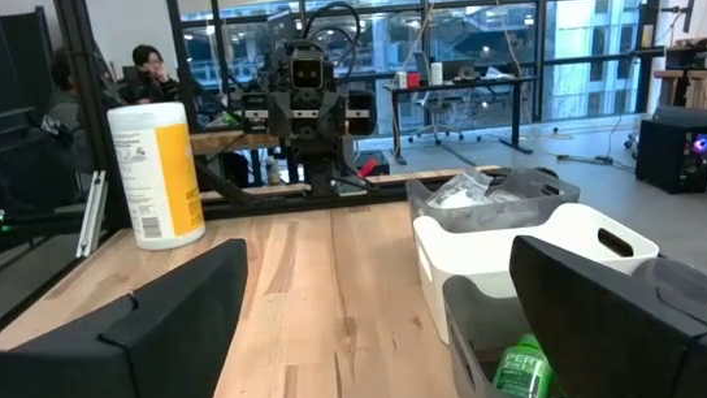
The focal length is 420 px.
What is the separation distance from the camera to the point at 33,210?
803 mm

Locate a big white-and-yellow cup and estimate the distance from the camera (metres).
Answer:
[156,173], 0.611 metres

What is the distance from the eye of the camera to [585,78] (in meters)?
4.720

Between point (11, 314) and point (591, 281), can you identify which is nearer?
point (591, 281)

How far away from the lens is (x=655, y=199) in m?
2.955

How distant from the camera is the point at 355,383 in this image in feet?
1.156

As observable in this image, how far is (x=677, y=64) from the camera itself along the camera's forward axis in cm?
329.3

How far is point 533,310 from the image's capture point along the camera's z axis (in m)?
0.098

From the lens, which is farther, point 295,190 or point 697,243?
point 697,243

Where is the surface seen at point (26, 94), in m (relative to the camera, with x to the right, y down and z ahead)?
(-2.390, -0.765, 3.016)

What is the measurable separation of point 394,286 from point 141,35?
3894 mm

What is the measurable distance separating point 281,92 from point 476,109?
444.6 cm

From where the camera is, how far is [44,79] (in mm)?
3197

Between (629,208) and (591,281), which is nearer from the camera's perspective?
(591,281)

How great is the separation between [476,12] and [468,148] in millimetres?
1459

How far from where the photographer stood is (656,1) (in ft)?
13.800

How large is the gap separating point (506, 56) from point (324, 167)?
450.2cm

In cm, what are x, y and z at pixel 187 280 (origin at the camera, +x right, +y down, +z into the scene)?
(-3.2, 1.6, 8.1)
